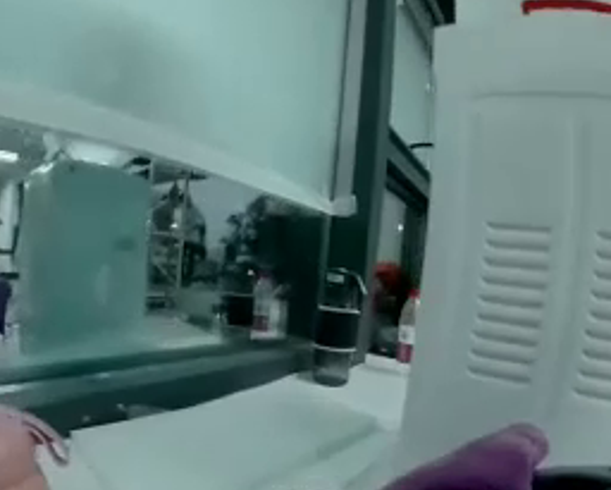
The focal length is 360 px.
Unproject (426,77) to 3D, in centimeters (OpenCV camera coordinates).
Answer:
(56.2, -80.2, 164.7)

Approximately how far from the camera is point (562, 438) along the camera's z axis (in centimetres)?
20.8

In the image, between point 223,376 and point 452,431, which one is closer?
point 452,431

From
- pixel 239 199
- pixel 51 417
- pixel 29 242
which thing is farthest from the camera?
pixel 239 199

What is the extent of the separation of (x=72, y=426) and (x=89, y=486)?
0.397ft

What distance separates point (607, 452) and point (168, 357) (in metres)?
0.658

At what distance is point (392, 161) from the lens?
119.3 cm

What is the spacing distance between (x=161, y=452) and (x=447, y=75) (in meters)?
0.481

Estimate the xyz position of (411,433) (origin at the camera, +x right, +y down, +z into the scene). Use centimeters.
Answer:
(9.1, 15.5, 26.8)

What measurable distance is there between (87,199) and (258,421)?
48.6cm

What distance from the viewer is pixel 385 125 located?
3.284 feet

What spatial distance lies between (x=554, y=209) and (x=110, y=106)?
1.801 ft

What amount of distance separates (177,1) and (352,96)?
562 millimetres

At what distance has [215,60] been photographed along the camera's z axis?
2.116 feet

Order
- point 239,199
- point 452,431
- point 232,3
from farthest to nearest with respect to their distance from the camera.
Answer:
1. point 239,199
2. point 232,3
3. point 452,431

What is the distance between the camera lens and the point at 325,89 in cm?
95.4

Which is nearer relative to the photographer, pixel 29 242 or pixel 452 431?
pixel 452 431

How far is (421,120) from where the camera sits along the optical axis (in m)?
1.595

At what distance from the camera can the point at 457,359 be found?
0.854 feet

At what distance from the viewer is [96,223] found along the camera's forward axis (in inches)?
24.15

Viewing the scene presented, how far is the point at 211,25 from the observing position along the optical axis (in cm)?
63.0

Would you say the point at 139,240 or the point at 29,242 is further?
the point at 139,240

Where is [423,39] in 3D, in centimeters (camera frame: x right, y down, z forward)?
(54.1, -96.8, 158.8)
